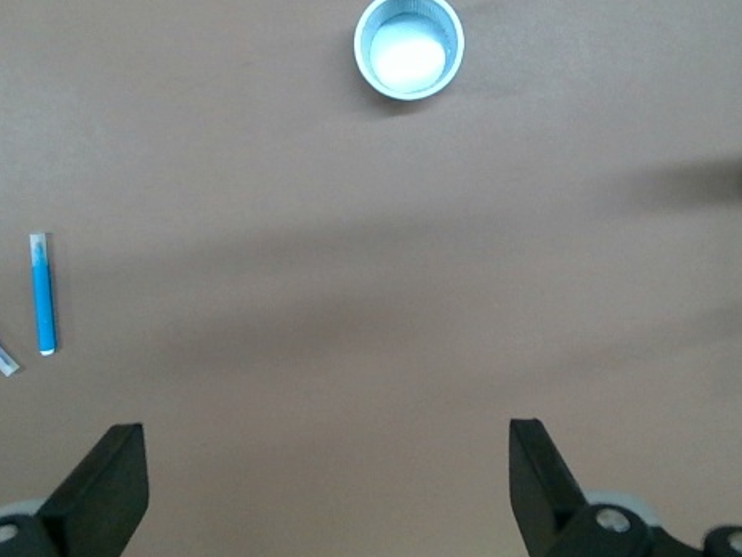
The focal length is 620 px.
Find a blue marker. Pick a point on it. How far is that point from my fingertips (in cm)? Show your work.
Where the fingertips would meet: pixel (328, 431), depth ≈ 16.4 cm
Blue marker: pixel (40, 260), depth ≈ 64.7 cm
Ahead = object depth - fingertip depth = 64.7 - 16.4 = 48.3 cm
Right of the fingertips ≈ -33.6 cm
Down from the fingertips ≈ -0.3 cm
Total distance = sqrt(ahead^2 + right^2 + down^2) = sqrt(48.3^2 + (-33.6)^2 + (-0.3)^2) = 58.8 cm
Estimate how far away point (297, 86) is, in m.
0.612
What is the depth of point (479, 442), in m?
0.646
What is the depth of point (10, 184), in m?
0.648
